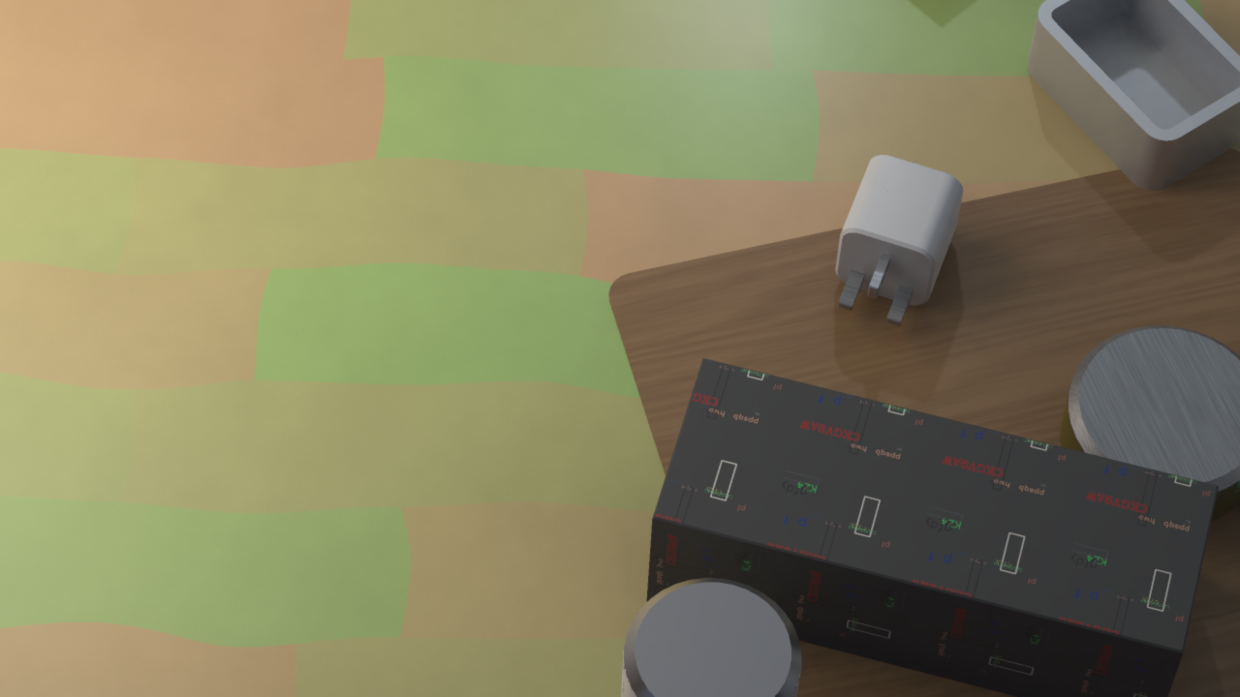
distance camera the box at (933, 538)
1.4 meters.
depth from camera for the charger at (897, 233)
1.5 meters.
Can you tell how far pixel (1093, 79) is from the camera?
1.5 meters.
